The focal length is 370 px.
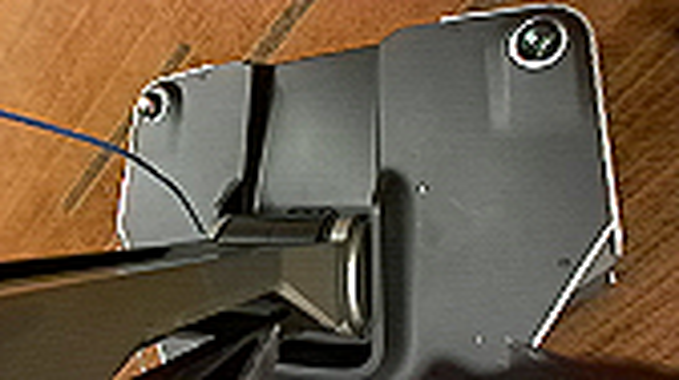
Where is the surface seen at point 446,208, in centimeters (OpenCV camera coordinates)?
(11.8, 2.0, 40.2)

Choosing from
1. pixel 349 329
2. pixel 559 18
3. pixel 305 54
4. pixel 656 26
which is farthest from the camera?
pixel 305 54

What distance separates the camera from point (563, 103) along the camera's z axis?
1.257 ft

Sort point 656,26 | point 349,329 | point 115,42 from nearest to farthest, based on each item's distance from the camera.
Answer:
1. point 349,329
2. point 656,26
3. point 115,42

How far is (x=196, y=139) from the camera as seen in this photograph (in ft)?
1.784

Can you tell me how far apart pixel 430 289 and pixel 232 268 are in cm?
24.4

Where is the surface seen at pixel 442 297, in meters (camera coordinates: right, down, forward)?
(0.110, 0.114, 0.387)

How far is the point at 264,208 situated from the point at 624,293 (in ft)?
1.834

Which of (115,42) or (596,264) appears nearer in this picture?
(596,264)

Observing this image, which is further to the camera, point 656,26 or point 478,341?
point 656,26

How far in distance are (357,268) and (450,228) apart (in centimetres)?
11.9

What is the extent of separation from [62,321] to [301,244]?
191 millimetres

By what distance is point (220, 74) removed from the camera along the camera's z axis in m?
0.553

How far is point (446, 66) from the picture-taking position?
43.3cm

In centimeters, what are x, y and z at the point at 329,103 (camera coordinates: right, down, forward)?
(-1.3, -12.3, 51.7)

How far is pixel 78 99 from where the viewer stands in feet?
3.356

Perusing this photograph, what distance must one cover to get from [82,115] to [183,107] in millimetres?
668

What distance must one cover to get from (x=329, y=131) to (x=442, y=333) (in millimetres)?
290

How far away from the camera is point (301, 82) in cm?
54.1

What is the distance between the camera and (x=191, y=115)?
21.90 inches

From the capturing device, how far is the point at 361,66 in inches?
20.18

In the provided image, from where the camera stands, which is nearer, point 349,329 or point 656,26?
point 349,329

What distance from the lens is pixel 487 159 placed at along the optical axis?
399mm
